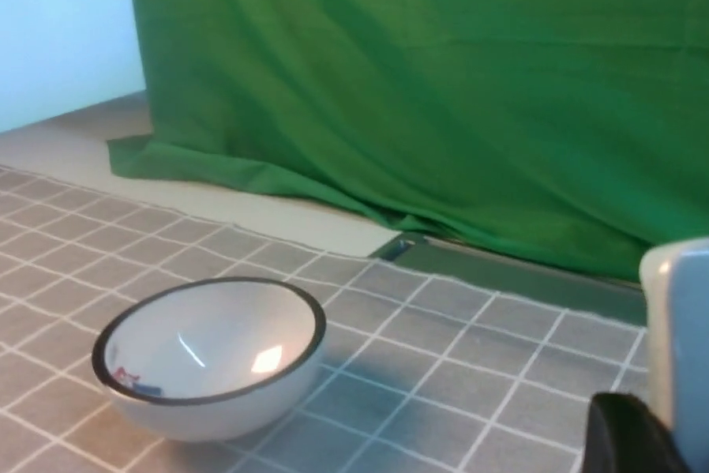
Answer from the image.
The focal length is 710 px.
Prompt: Does the width of the bowl at 208,356 exceed 80 mm? Reply YES or NO.
Response: YES

Prompt: i need the depth for the bowl at 208,356
(Unit: mm)
Response: 387 mm

